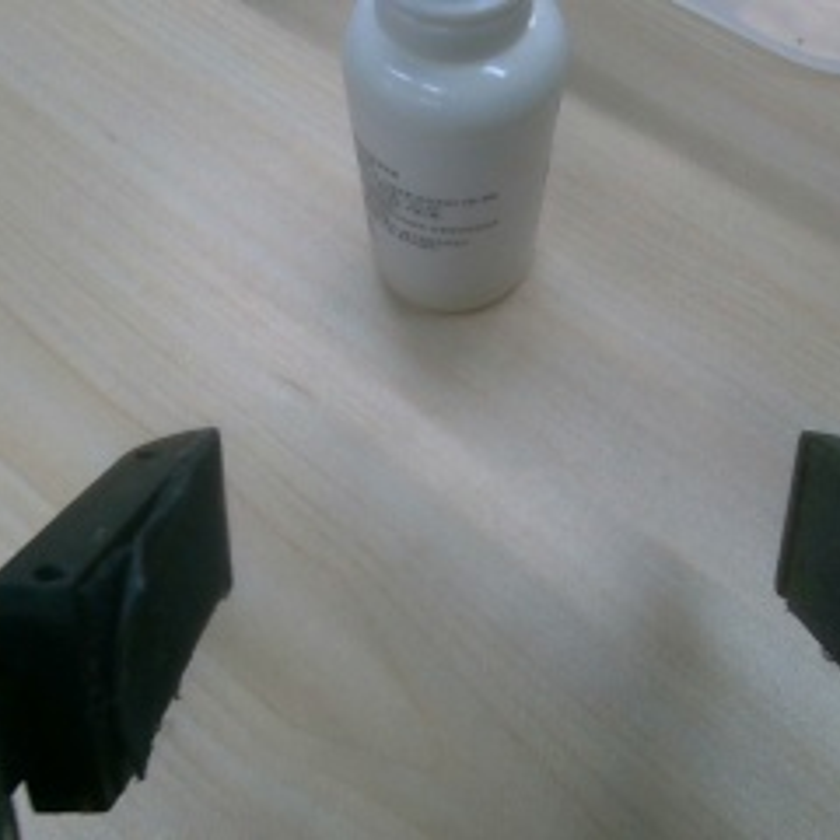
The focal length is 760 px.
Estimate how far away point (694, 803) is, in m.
0.111
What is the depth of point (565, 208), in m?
0.150
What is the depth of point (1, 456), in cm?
13.4
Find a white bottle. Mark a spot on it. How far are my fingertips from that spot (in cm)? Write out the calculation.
Where the fingertips would meet: pixel (492, 463), depth ≈ 11.2 cm
White bottle: pixel (453, 61), depth ≈ 9.5 cm
Forward = object depth − fingertip depth = 9.5 − 11.2 = -1.7 cm
Right of the fingertips ≈ -0.6 cm
Down from the fingertips ≈ -5.1 cm
Total distance = √(forward² + right² + down²) = √((-1.7)² + (-0.6)² + (-5.1)²) = 5.4 cm
